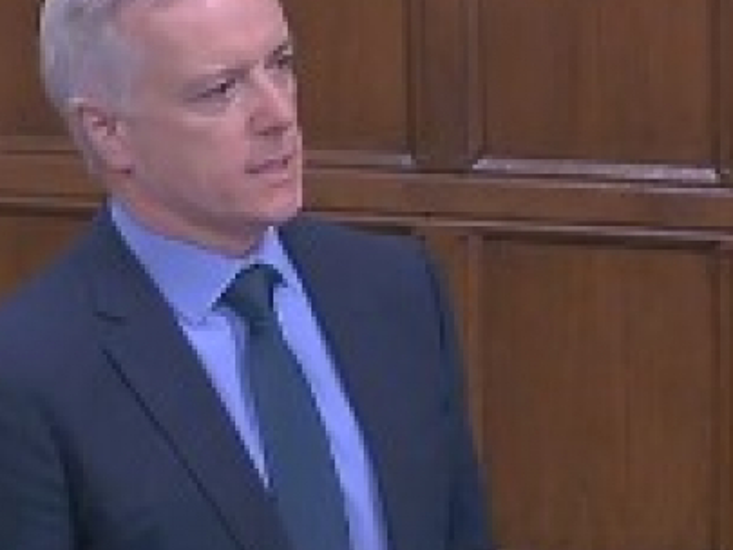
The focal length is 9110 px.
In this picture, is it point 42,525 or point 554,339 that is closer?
point 42,525

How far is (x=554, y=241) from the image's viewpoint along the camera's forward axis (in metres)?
12.0

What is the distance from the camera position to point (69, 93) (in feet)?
25.2

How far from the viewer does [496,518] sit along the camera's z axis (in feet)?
40.0

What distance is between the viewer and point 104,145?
7717 mm

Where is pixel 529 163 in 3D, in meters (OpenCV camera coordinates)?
(0.22, -0.15, 12.04)

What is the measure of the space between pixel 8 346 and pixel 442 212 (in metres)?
4.63

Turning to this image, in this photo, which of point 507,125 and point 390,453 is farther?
point 507,125

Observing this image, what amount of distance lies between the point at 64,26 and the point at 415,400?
50cm

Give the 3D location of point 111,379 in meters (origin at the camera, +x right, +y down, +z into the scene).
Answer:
(-0.21, 0.09, 7.54)

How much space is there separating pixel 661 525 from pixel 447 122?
0.61 metres

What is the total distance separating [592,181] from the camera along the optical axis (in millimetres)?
11952

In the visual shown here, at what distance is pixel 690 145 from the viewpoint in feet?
39.0

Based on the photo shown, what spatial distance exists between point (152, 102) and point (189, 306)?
7.6 inches

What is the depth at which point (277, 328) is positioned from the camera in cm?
776

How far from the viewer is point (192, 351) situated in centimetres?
765

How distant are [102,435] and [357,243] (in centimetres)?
61

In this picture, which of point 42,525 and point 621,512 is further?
point 621,512

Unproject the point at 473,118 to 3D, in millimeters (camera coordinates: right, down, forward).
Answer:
(141, -207, 12068)

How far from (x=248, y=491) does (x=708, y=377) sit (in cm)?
445

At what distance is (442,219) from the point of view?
12.1 meters
